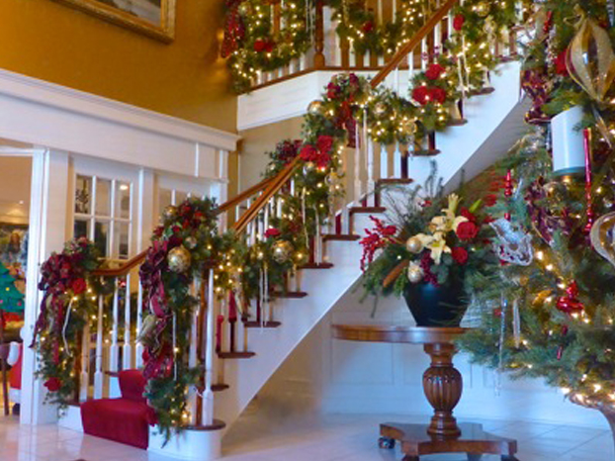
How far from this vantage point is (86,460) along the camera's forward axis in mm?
3545

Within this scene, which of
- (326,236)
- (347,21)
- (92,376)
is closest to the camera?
(326,236)

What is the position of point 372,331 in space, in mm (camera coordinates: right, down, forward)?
(342, 536, 3468)

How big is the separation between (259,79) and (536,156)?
506cm

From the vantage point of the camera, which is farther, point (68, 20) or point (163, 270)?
point (68, 20)

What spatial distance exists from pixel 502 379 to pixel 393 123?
225cm

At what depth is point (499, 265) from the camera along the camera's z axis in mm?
2229

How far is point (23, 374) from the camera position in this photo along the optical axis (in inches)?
189

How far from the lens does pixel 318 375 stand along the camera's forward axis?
551cm

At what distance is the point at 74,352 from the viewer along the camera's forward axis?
4656 millimetres

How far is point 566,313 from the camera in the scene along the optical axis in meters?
1.81

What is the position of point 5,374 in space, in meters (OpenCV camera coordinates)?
(-2.39, 1.14, 5.12)

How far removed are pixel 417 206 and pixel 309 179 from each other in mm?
742

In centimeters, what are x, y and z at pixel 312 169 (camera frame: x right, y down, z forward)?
(4, -41, 439)

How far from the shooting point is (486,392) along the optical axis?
17.1ft

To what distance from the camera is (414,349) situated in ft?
17.9

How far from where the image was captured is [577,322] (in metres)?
1.78

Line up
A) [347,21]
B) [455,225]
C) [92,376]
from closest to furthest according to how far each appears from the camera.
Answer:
1. [455,225]
2. [92,376]
3. [347,21]

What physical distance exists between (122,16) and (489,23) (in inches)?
125

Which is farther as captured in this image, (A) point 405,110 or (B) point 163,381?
(A) point 405,110

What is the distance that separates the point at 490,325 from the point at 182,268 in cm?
187

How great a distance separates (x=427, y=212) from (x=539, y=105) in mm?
1835

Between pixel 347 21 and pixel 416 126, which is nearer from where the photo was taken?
pixel 416 126
